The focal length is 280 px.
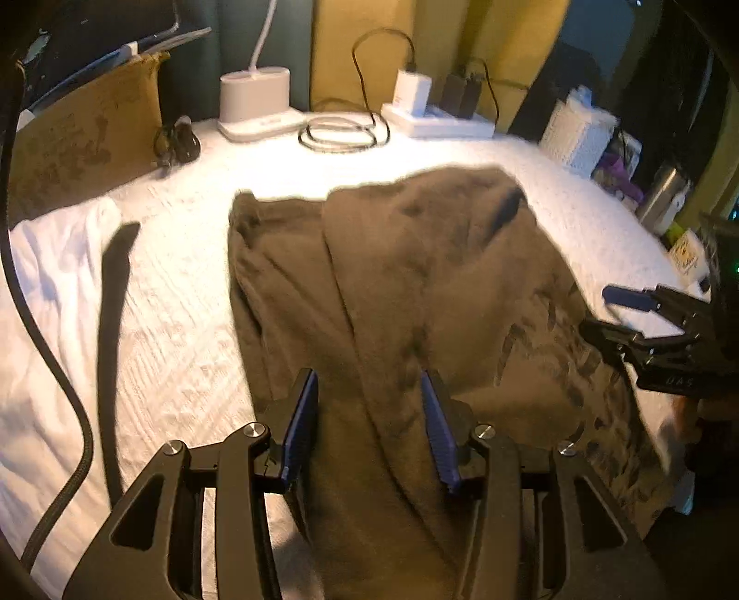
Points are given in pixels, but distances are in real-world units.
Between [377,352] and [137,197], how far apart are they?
0.263 m

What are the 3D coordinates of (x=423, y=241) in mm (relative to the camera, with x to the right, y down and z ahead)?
(35, -40, 170)

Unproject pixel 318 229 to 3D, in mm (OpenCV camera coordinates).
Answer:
(-32, -48, 174)

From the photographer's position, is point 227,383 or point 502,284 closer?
point 227,383

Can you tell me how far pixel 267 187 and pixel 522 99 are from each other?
1.481 feet

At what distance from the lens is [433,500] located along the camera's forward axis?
94mm

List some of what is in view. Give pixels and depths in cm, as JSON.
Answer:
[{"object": "white bedspread", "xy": [194, 295], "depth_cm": 15.1}]

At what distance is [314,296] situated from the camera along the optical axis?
0.146 meters

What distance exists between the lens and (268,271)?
5.95 inches

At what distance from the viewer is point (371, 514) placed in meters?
0.093

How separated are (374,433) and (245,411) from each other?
63mm

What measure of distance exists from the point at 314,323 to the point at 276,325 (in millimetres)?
19

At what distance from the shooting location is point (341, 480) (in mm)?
100

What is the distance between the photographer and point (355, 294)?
138 millimetres

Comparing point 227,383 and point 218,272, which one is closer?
point 227,383

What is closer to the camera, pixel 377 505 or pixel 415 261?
pixel 377 505

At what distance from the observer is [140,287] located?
0.145 meters

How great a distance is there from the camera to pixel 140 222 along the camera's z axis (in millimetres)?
174
